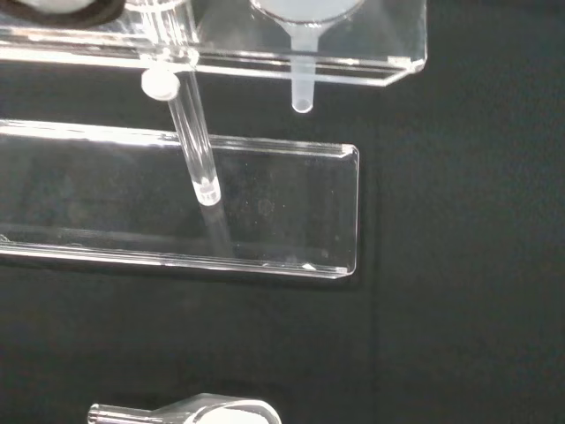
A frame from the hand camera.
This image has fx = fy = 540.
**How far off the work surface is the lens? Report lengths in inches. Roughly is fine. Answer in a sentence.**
It's 13in up.

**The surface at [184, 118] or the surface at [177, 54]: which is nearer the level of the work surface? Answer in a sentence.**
It's the surface at [184, 118].

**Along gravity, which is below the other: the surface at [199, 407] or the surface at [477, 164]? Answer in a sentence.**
It's the surface at [477, 164].

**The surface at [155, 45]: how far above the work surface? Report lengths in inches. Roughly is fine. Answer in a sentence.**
Its height is 7in.

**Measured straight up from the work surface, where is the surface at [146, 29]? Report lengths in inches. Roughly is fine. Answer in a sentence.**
It's 7in up.

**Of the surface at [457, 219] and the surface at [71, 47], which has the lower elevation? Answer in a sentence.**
It's the surface at [457, 219].

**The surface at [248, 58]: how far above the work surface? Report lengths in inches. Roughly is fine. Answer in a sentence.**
Its height is 7in.

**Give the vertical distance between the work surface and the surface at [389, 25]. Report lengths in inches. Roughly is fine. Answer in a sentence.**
It's 7in up.

